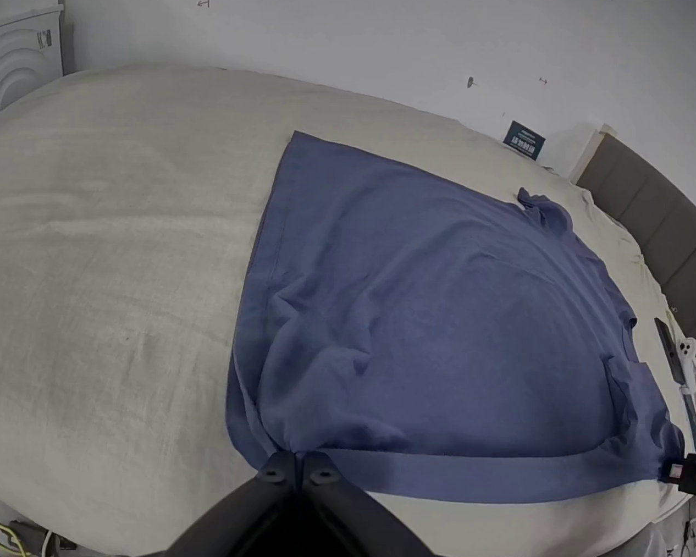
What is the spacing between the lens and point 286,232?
0.944ft

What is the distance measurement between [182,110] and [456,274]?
53.3 centimetres

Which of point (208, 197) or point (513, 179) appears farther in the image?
point (513, 179)

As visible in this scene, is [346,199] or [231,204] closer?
[231,204]

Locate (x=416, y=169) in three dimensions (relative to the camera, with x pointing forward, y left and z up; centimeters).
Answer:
(49.5, -11.7, 18.1)

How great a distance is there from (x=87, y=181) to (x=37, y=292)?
178 millimetres

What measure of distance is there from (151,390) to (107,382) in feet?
0.104

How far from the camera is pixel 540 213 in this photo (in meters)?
0.542

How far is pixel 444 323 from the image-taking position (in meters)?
0.265

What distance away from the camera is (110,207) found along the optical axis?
254 mm

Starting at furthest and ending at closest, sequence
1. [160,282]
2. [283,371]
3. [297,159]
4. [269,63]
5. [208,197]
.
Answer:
[269,63], [297,159], [208,197], [160,282], [283,371]

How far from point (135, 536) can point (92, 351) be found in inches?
4.89

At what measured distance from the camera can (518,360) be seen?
0.887ft

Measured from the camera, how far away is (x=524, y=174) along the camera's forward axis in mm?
805

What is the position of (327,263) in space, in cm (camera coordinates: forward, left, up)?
(27.2, 1.7, 1.3)

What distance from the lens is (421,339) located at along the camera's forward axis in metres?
0.243

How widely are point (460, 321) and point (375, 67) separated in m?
1.047

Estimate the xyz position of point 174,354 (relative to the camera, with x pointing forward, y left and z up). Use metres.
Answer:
(0.176, 0.112, -0.048)

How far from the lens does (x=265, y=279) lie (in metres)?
0.240

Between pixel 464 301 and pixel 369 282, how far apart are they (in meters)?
0.100

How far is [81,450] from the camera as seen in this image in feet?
0.370

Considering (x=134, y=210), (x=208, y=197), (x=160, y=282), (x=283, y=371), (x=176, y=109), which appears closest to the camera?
(x=283, y=371)

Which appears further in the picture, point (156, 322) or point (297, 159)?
point (297, 159)
